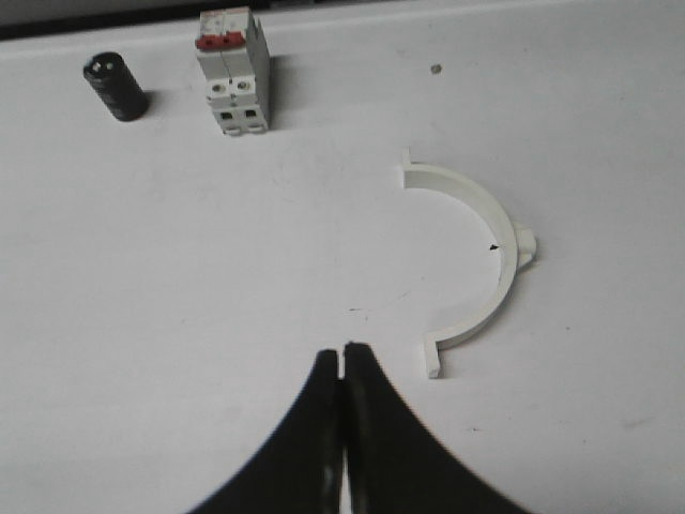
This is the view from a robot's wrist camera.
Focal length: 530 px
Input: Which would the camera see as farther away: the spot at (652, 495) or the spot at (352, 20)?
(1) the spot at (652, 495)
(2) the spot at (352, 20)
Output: 2
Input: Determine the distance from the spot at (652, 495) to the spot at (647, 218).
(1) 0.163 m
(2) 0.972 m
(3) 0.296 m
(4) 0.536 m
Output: 1
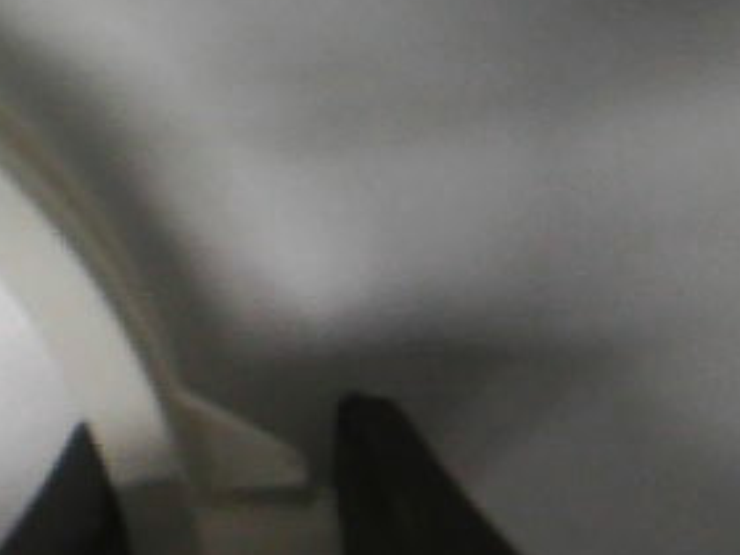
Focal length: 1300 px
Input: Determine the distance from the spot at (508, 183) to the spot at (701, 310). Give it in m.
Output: 0.021 m
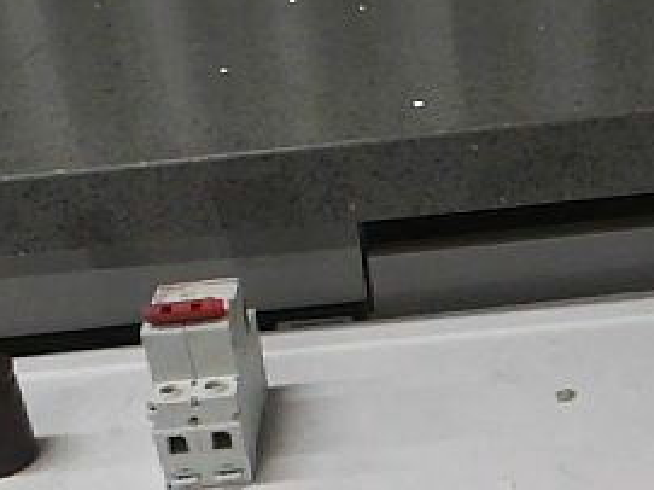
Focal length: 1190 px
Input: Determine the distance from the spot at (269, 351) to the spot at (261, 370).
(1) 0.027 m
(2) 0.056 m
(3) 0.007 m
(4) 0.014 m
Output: 2
